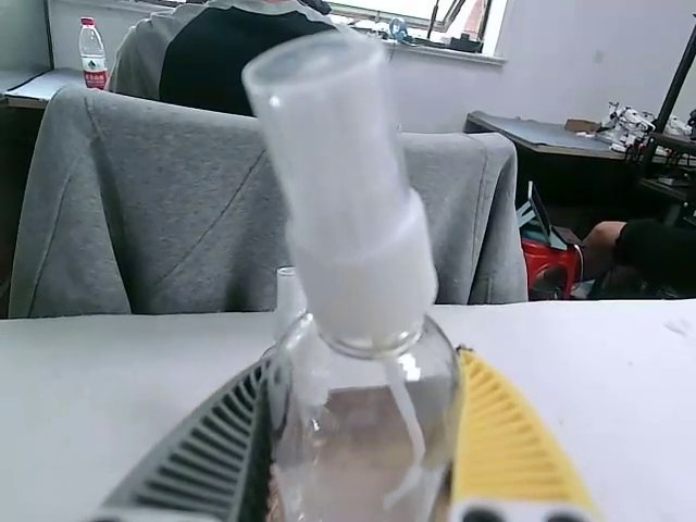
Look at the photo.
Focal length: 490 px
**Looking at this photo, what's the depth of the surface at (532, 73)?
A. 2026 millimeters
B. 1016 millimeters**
A. 2026 millimeters

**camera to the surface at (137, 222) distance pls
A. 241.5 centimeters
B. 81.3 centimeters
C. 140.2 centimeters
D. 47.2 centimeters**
D. 47.2 centimeters

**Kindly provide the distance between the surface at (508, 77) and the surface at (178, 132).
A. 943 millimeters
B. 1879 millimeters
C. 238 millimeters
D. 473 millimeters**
B. 1879 millimeters

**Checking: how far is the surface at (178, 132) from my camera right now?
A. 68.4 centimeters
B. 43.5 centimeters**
B. 43.5 centimeters

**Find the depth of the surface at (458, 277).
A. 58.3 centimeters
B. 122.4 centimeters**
A. 58.3 centimeters

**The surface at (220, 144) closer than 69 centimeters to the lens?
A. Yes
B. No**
A. Yes

